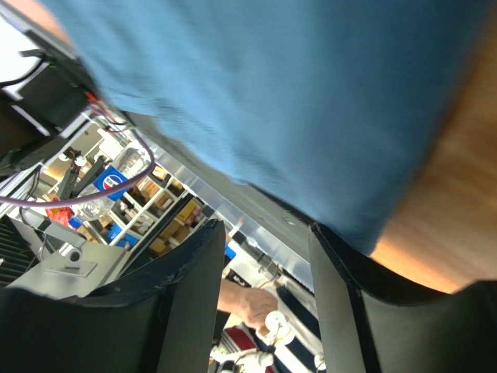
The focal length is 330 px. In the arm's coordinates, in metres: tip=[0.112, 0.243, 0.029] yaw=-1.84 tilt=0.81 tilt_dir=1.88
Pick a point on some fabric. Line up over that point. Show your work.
Fabric: pixel (299, 88)
Spot straight below the gripper: (286, 199)
Error right in the image ≈ -0.004 m
Error up in the image ≈ 0.080 m
Image right, in the arm's axes = (cos(yaw), sin(yaw)) = (cos(-1.84), sin(-1.84)) = (-0.266, -0.964)
Image up, in the arm's axes = (-sin(yaw), cos(yaw)) = (0.964, -0.266)
Move = error right × image right + error up × image up = -0.004 × (-0.266, -0.964) + 0.080 × (0.964, -0.266) = (0.078, -0.017) m
Target = tip + move = (0.112, 0.243) + (0.078, -0.017) = (0.190, 0.226) m
Distance to move = √(0.078² + (-0.017)²) = 0.080 m
Lined up before the move (within 0.02 m)? 0.080 ≥ 0.02, so no
